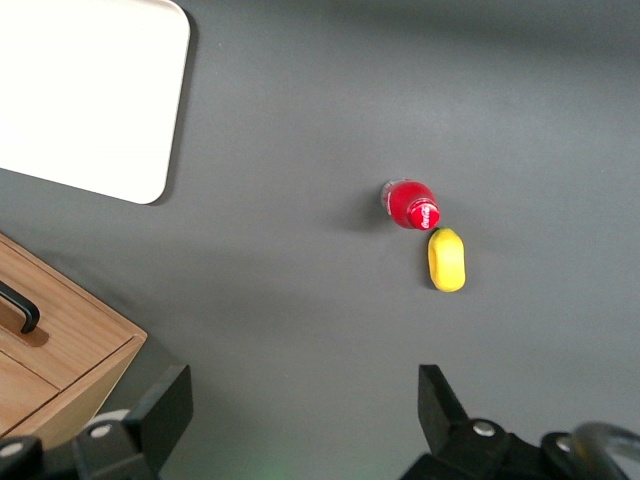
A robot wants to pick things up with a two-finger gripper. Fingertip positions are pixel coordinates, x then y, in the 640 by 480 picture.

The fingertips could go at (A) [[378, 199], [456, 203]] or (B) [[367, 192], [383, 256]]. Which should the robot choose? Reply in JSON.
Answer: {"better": "A", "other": "misses"}

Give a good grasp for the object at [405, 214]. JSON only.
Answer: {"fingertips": [[383, 208], [451, 203]]}

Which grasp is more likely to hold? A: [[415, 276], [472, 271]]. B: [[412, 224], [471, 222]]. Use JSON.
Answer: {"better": "A", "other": "slips"}

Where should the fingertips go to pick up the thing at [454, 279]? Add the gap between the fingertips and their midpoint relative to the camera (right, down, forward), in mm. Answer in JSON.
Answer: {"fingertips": [[421, 259], [466, 256]], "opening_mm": 60, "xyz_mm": [159, 24, 512]}

